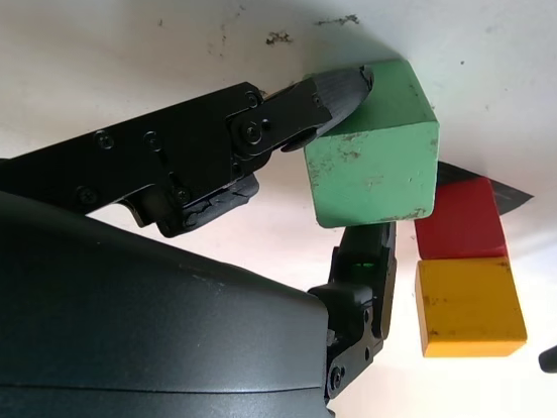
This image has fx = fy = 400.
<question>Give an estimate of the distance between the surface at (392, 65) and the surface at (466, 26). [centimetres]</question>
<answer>Roughly 3.1cm</answer>
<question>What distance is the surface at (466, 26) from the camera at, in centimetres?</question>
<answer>Roughly 14.9cm</answer>
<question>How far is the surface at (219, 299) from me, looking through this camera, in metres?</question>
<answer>Roughly 0.069m</answer>
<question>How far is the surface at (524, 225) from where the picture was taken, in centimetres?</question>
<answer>Roughly 28.0cm</answer>
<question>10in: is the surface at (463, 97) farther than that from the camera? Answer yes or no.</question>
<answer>No</answer>
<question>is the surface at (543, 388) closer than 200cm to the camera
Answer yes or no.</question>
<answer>Yes</answer>
